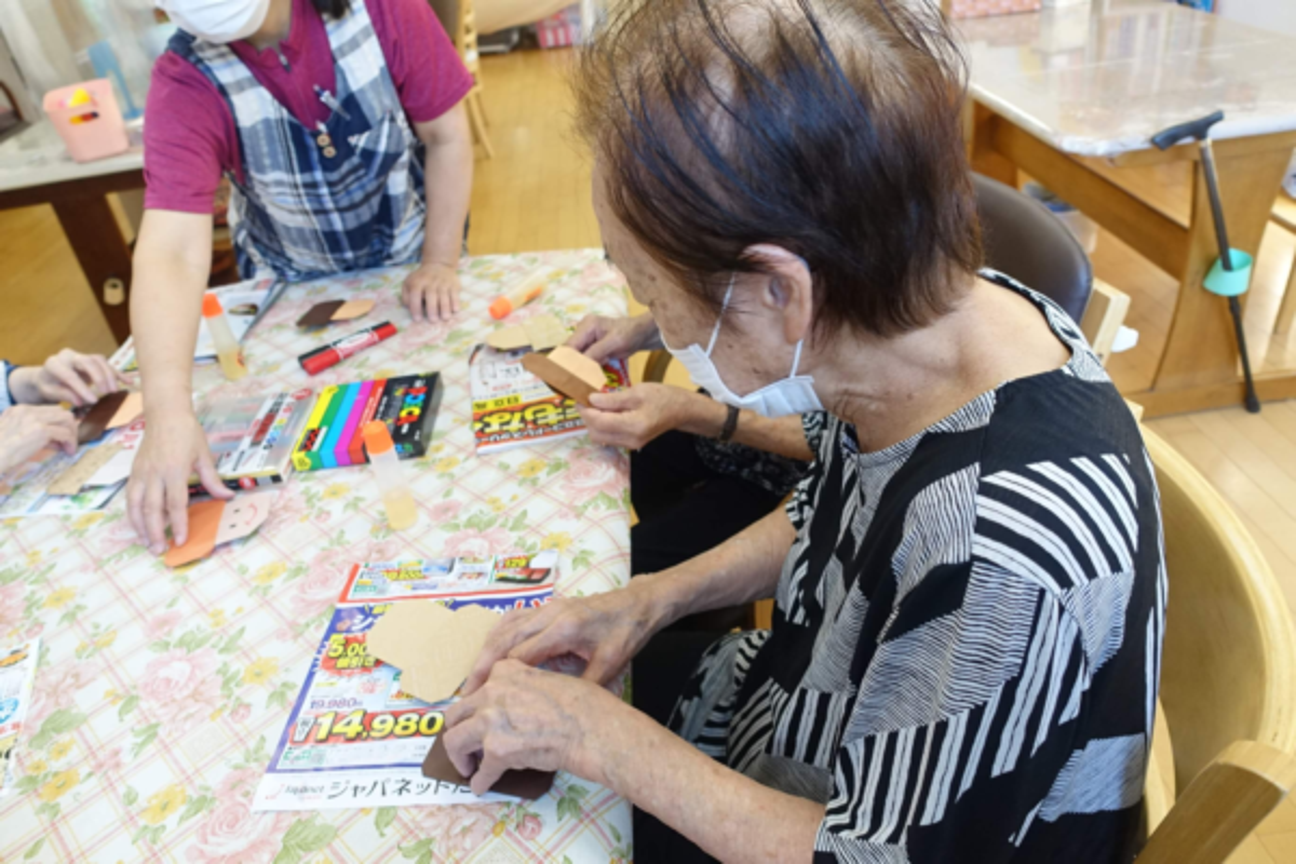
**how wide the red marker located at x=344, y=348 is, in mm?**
21 mm

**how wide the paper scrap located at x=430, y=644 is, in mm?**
99 mm

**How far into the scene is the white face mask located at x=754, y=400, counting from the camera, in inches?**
27.8 in

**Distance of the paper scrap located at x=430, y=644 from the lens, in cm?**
76.7 cm

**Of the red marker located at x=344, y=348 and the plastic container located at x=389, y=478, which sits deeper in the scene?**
the red marker

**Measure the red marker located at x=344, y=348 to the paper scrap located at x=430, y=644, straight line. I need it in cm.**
48.8 cm

